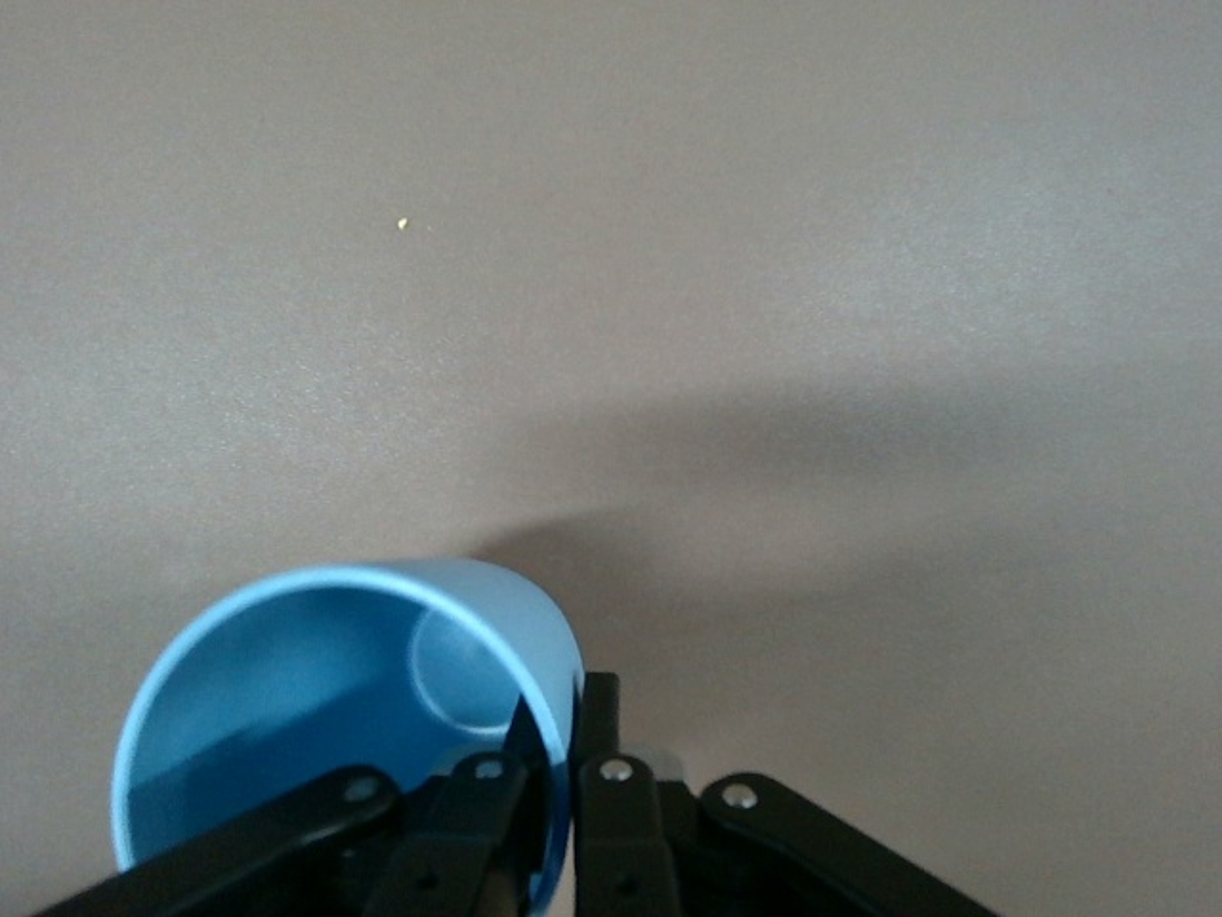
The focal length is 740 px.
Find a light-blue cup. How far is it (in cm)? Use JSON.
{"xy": [392, 667], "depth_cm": 20.3}
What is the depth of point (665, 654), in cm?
23.0
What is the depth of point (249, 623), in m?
0.154
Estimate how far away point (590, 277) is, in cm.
22.1
